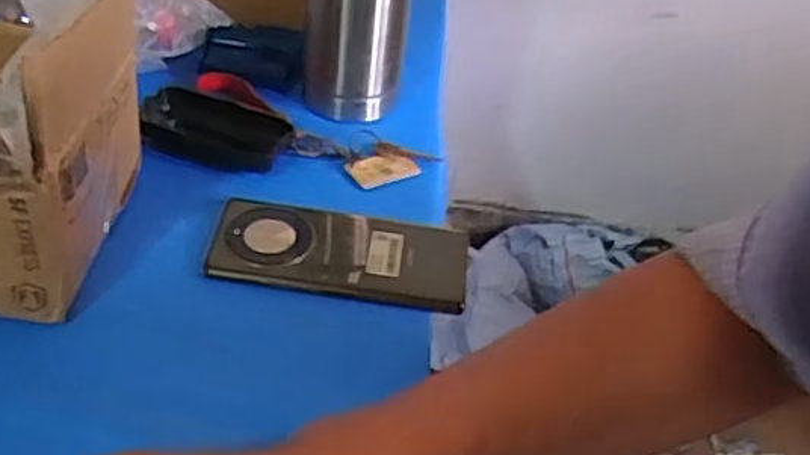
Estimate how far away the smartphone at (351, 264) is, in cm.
56.0
